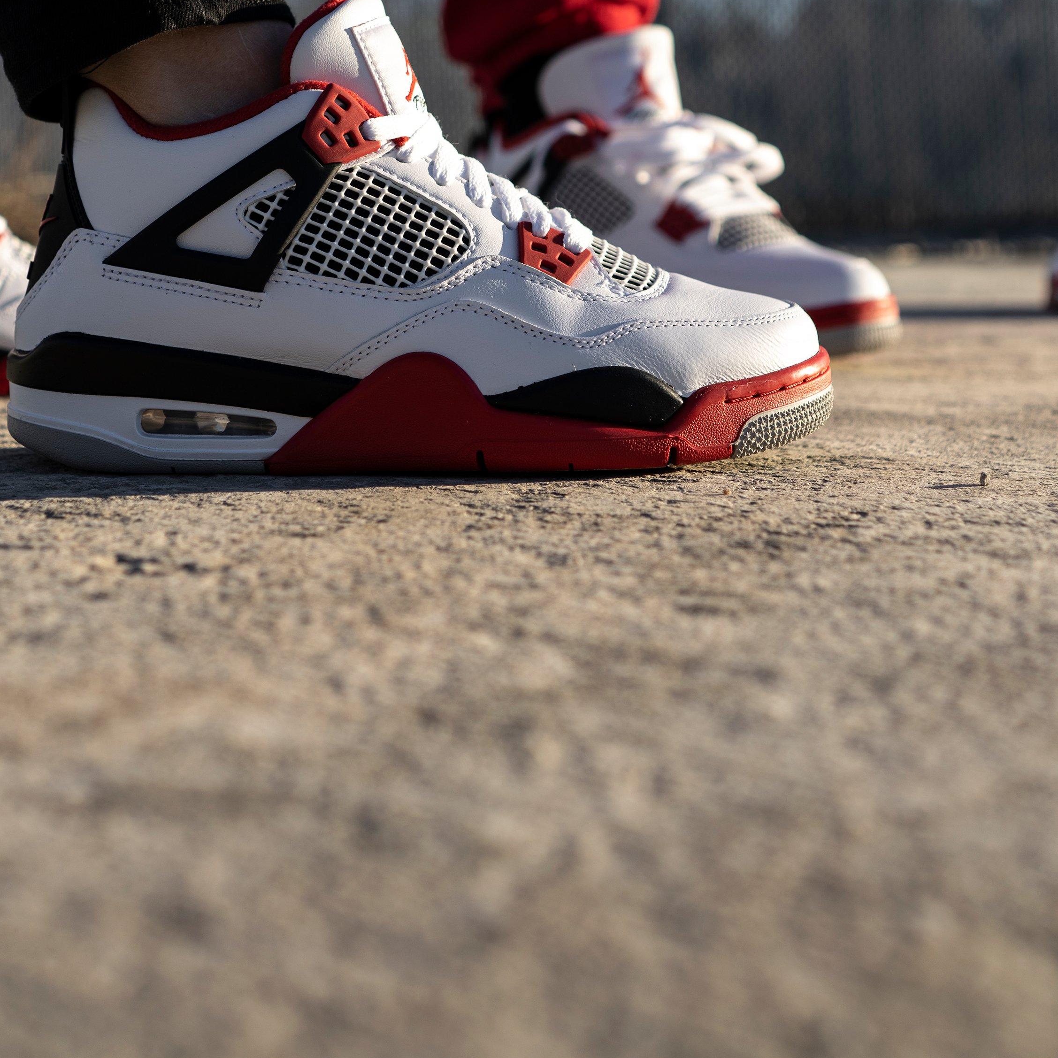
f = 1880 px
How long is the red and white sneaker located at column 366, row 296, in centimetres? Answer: around 28.4cm
